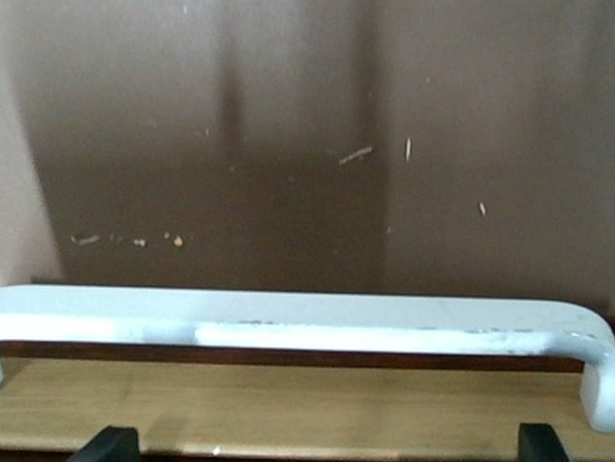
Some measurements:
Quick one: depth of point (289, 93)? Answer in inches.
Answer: 11.1
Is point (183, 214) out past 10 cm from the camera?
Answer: yep
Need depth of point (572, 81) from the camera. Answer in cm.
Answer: 26.6
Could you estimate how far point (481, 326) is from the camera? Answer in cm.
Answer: 18.3
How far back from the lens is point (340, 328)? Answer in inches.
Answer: 7.3
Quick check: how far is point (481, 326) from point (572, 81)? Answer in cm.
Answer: 13.9
